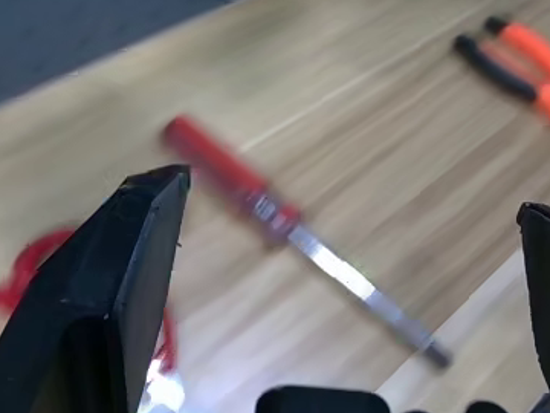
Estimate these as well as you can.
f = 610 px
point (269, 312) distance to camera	0.281 m
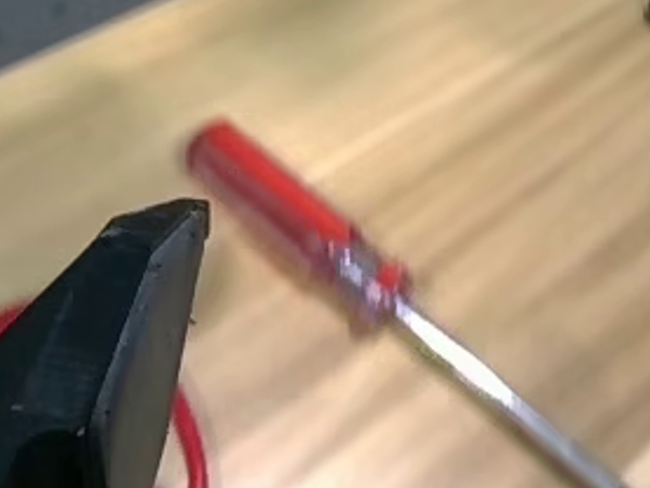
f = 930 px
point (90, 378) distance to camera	0.087 m
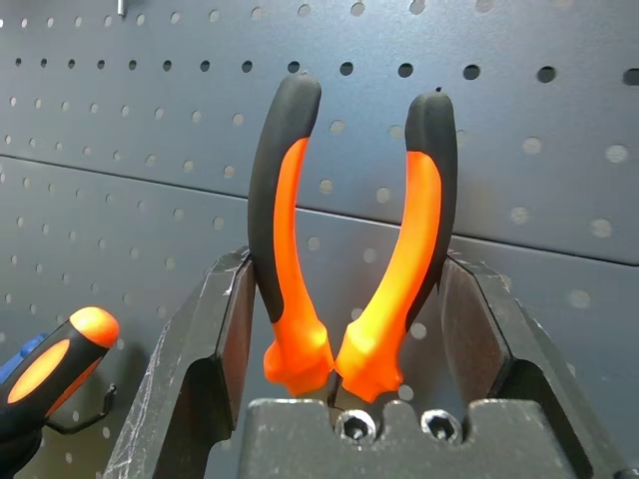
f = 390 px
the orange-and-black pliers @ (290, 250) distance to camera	0.121 m
